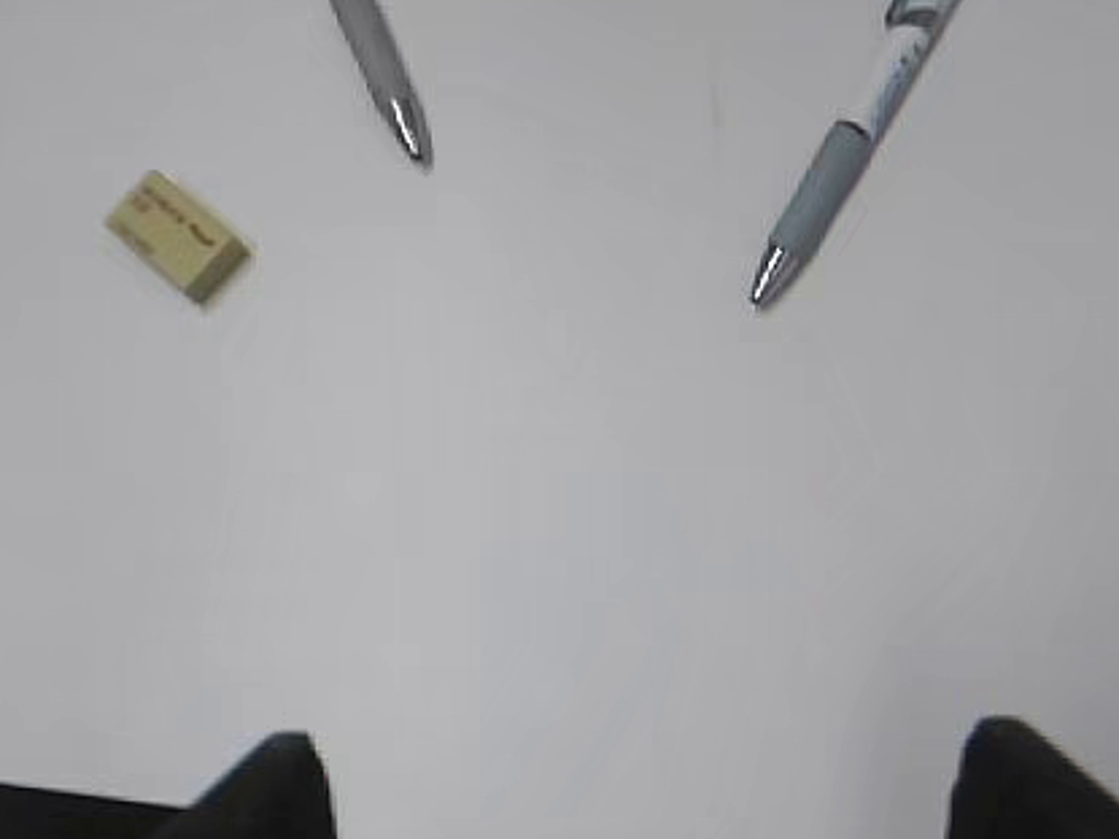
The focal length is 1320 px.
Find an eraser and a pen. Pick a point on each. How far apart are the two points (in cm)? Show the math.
Eraser: at (163, 222), depth ≈ 36.4 cm
Pen: at (810, 209), depth ≈ 35.5 cm
Difference across the image ≈ 17.6 cm
Depth difference = 36.4 − 35.5 = 0.9 cm
Straight-line distance = √(difference across the image² + depth difference²) = √(17.6² + 0.9²) = 17.6 cm
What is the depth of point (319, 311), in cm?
36.9
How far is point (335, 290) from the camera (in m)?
0.370
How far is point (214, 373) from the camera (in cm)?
36.8
